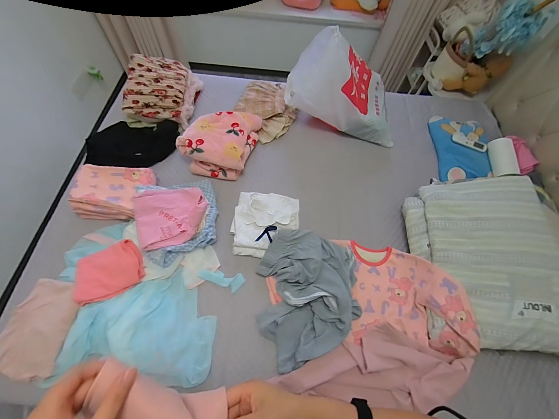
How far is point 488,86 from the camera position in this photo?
133.9 cm

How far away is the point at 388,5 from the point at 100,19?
76.55 inches

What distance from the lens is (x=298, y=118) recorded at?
1.187 meters

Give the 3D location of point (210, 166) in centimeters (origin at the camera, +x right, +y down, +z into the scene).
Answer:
(-27.8, -17.2, 98.3)

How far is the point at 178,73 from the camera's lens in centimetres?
107.5

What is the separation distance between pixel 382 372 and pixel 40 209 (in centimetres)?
189.3

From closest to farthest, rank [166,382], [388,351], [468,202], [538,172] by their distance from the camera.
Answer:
[166,382], [388,351], [468,202], [538,172]

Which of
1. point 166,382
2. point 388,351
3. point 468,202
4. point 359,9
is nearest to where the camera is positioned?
point 166,382

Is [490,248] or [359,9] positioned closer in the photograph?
[490,248]

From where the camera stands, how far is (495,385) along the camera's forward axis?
0.780 meters

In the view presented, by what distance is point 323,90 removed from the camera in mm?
988

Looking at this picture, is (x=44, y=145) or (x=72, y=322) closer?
(x=72, y=322)

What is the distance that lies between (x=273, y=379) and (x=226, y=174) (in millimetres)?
734

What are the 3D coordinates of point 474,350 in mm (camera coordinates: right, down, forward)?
(584, 423, 732)

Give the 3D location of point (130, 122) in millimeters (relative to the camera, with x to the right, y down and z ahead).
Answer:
(-669, -391, 1092)

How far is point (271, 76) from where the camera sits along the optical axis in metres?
2.149

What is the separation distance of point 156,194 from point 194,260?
0.886 feet

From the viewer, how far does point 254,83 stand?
1231mm

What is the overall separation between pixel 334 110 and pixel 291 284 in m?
0.742

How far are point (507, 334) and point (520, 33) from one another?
1.243m

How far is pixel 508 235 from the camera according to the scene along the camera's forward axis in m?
0.802

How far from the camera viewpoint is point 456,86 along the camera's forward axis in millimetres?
1418

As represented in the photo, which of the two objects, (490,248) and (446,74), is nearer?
(490,248)
